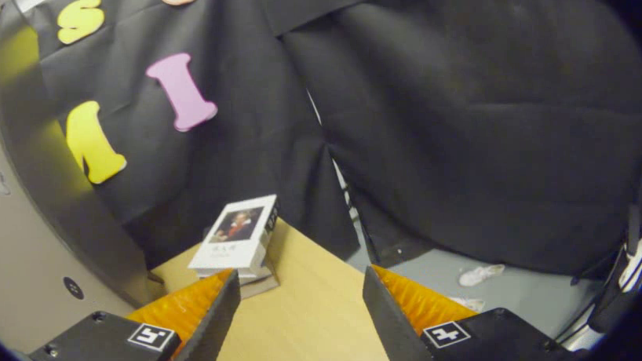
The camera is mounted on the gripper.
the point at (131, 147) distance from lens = 25 inches
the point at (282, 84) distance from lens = 35 inches
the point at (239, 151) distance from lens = 34 inches
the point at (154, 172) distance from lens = 27 inches
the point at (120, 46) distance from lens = 21 inches
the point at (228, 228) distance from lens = 22 inches
